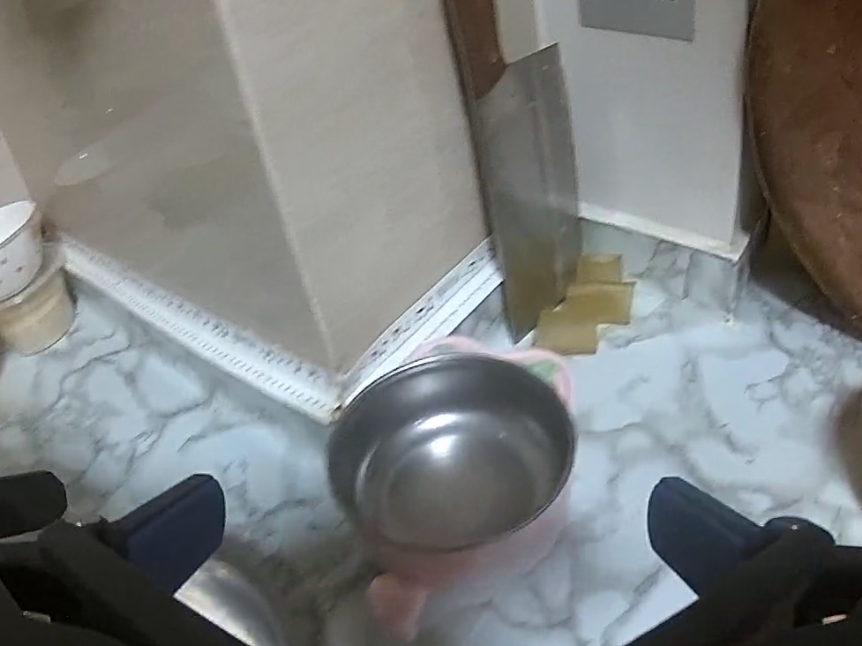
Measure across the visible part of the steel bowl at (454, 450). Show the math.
True size ~ 12.4 cm
Opposite edges: (333, 492), (568, 413)
Size in pixels = sqrt((568 - 333)**2 + (492 - 413)**2) = 248 px
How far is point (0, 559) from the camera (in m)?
0.072
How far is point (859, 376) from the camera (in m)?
0.394
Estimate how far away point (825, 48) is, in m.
0.298
